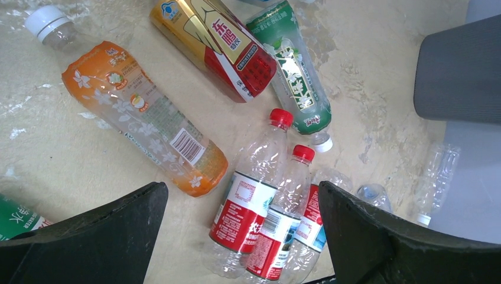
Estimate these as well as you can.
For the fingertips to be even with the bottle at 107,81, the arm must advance 105 mm.
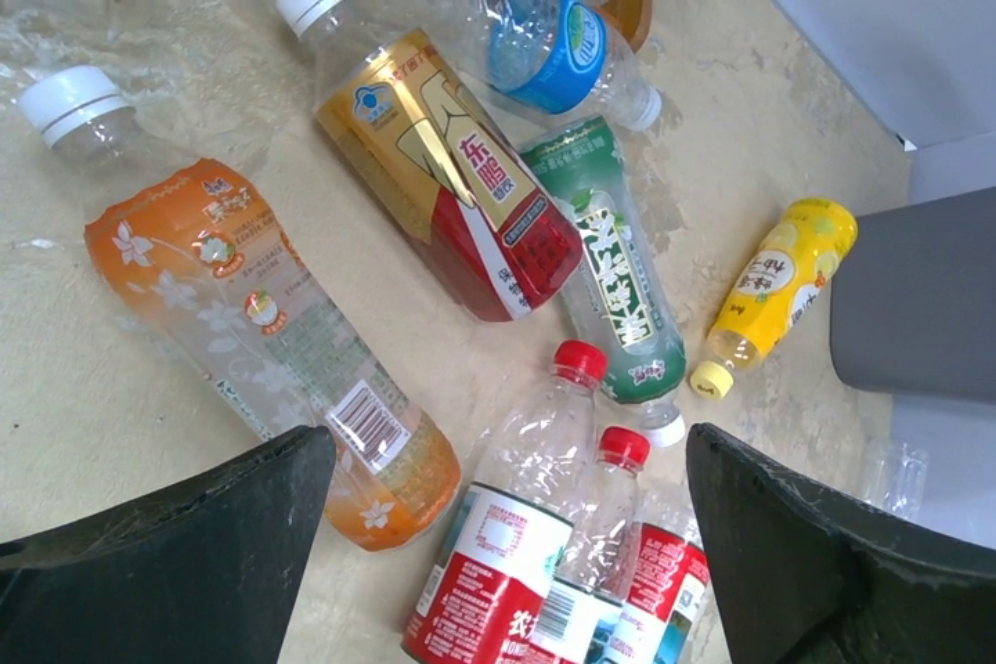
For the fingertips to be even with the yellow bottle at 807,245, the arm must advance 315 mm.
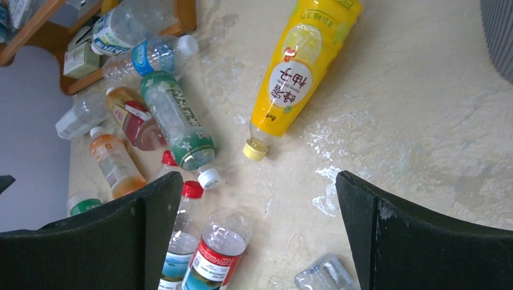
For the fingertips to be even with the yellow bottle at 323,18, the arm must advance 181 mm.
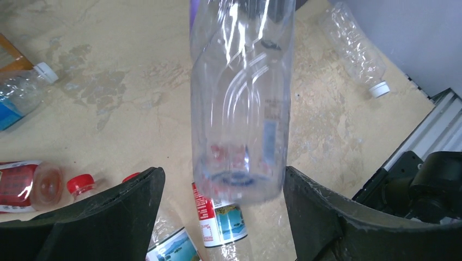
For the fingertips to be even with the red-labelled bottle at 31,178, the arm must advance 71 mm.
